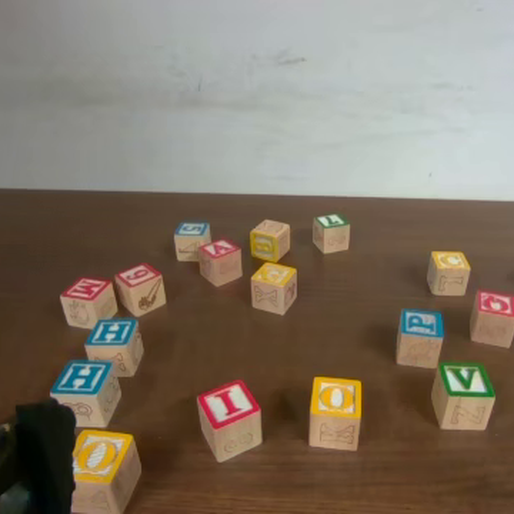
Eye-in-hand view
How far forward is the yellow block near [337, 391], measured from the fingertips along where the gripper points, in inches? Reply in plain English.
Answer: For the fingertips to be even with the yellow block near [337, 391], the arm must advance 6.0 in.
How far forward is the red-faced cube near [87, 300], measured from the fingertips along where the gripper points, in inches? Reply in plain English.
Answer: For the fingertips to be even with the red-faced cube near [87, 300], the arm must advance 10.1 in.
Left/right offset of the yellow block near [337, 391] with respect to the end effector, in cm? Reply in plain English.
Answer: Relative to the jaws, the side-to-side position of the yellow block near [337, 391] is 2.2 cm to the right.
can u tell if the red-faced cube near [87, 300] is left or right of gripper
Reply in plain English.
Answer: The red-faced cube near [87, 300] lies to the gripper's left.
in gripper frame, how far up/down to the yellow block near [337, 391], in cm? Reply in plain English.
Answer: For the arm to point straight at the yellow block near [337, 391], its up/down shift in the end effector's frame is 13.0 cm down.
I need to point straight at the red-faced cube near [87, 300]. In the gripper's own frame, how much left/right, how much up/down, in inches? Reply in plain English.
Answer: The alignment correction needed for the red-faced cube near [87, 300] in the end effector's frame is 7.0 in to the left and 5.0 in down.
